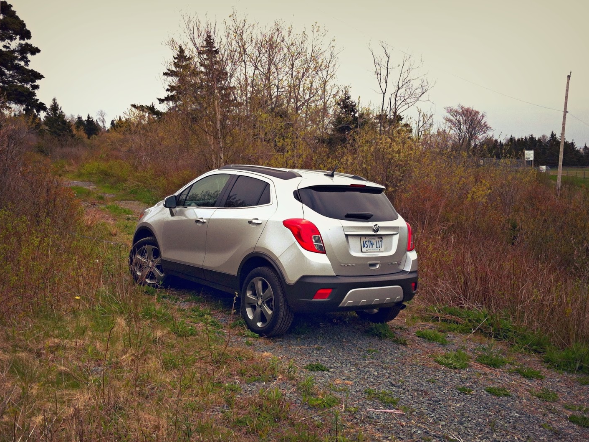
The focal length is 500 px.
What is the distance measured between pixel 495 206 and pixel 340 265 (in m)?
13.1

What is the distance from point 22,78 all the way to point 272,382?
3521 cm

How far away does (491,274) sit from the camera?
710cm

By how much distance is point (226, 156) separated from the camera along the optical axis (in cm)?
1739

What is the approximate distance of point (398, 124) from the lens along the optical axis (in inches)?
573

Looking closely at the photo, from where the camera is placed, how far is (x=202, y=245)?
619cm

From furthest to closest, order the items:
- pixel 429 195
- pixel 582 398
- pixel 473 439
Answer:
pixel 429 195 → pixel 582 398 → pixel 473 439

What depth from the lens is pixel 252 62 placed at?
1941 centimetres

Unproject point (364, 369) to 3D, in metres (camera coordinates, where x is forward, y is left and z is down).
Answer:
(4.85, -0.68, 1.44)

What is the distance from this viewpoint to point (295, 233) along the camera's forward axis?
4.99 metres

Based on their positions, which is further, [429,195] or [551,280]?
[429,195]

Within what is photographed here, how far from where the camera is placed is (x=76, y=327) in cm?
504

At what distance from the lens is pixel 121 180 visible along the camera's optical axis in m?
25.5

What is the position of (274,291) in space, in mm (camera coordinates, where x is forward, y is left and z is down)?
(5145, 212, 731)

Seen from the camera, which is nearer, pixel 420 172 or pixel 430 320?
pixel 430 320

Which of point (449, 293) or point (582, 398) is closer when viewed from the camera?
point (582, 398)

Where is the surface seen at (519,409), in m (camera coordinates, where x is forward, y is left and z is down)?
(4.21, -1.88, 1.57)

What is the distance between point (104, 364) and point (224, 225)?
7.74ft

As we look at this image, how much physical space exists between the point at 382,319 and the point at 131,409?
360 centimetres

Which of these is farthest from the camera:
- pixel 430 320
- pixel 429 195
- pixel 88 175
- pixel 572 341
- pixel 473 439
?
pixel 88 175

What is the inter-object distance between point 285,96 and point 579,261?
51.6 ft

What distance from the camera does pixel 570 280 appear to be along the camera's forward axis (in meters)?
7.27

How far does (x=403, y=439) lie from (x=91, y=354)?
277 cm
